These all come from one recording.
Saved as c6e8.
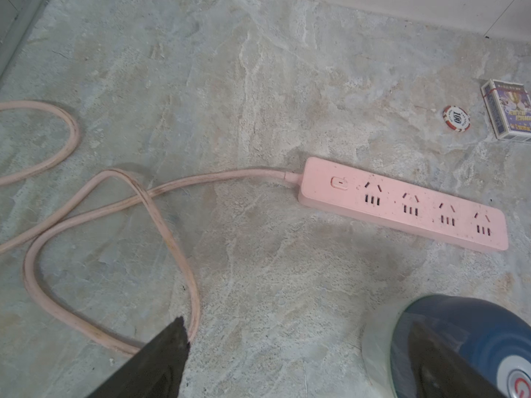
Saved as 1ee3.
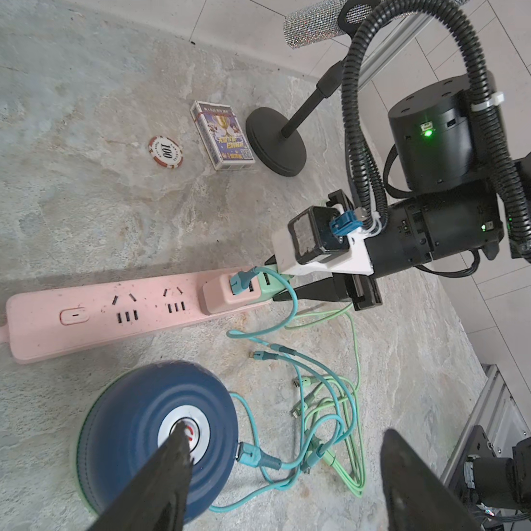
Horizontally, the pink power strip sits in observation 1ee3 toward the left.
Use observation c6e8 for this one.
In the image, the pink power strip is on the right.
